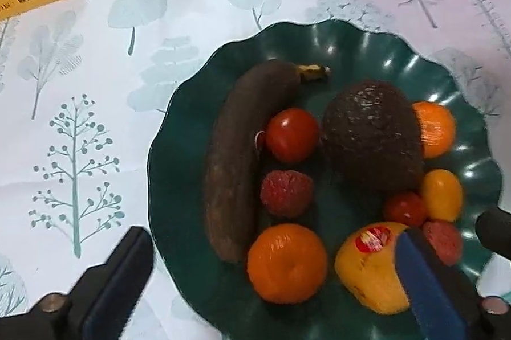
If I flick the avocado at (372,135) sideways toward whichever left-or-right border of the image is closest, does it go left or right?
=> Right.
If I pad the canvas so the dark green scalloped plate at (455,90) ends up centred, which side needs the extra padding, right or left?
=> Right.
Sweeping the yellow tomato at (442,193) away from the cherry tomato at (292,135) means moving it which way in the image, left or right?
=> Right.
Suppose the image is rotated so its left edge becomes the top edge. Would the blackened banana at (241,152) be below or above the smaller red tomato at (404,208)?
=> Above.
